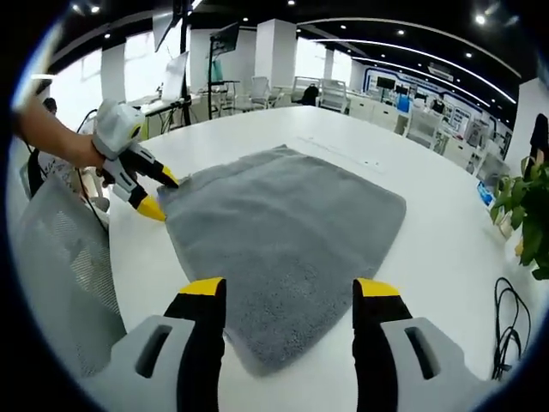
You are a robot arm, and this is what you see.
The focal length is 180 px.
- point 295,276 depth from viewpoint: 0.197 metres.
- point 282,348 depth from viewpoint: 0.129 metres.
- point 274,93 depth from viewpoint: 3.437 metres.
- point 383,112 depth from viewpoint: 2.107 metres.
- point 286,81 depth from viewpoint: 3.989 metres.
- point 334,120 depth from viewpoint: 0.835 metres.
